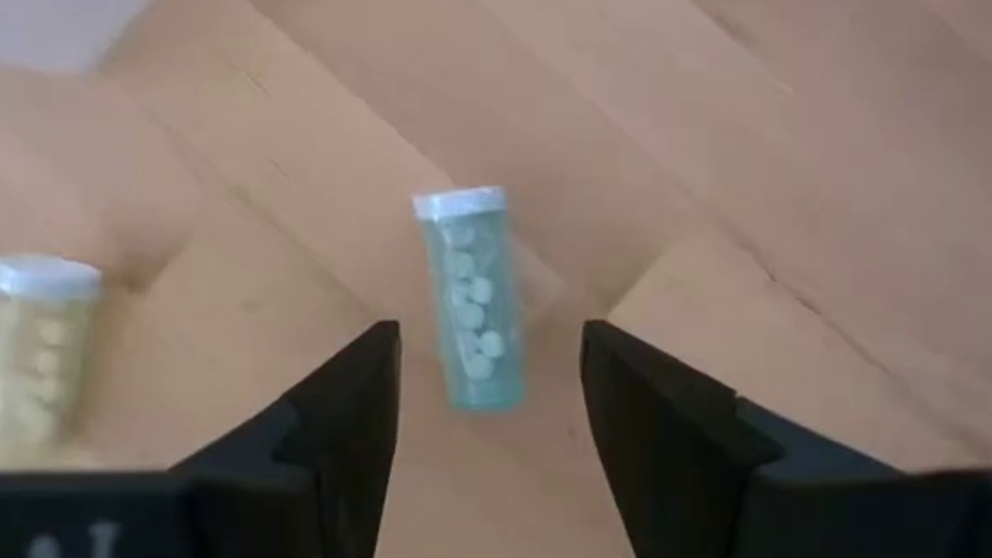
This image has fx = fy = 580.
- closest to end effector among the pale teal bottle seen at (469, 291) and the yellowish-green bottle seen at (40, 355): the pale teal bottle
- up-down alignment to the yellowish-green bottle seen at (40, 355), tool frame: down by 3.9 cm
